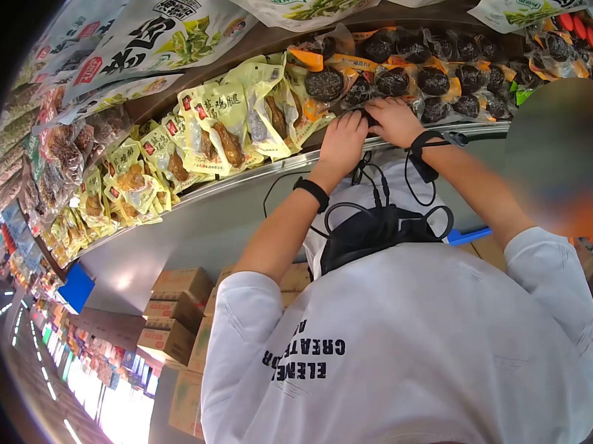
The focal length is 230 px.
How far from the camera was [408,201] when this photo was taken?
465 millimetres

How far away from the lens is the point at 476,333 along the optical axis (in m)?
0.13

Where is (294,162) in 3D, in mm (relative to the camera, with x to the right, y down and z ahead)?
(-7, -142, 539)

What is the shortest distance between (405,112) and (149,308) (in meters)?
2.24

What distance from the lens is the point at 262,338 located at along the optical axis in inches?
9.01

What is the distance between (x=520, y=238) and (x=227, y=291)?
0.37 meters

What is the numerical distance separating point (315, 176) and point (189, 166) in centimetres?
31.5

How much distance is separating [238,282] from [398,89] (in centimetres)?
49.7

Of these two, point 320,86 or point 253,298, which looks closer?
point 253,298

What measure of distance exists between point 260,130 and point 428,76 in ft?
1.29

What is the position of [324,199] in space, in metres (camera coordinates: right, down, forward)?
(0.049, -0.039, 0.403)

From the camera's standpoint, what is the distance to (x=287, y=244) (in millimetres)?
334

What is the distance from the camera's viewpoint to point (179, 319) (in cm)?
144.4

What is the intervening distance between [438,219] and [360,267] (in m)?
0.32

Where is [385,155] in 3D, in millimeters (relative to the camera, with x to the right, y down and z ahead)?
(279, -216, 665)

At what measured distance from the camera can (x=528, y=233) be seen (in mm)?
151

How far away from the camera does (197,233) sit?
191.1 cm

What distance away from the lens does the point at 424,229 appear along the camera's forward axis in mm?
319

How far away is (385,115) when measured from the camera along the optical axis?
385 millimetres
